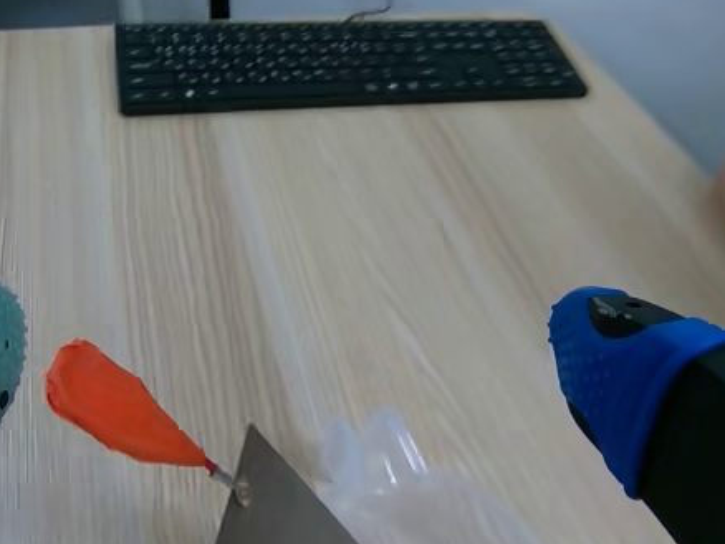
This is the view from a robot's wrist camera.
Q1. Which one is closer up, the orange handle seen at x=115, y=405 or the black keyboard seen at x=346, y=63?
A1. the orange handle

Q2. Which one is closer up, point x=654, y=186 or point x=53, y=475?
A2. point x=53, y=475

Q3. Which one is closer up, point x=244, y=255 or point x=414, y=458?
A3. point x=414, y=458

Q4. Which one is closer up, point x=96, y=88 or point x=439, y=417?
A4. point x=439, y=417

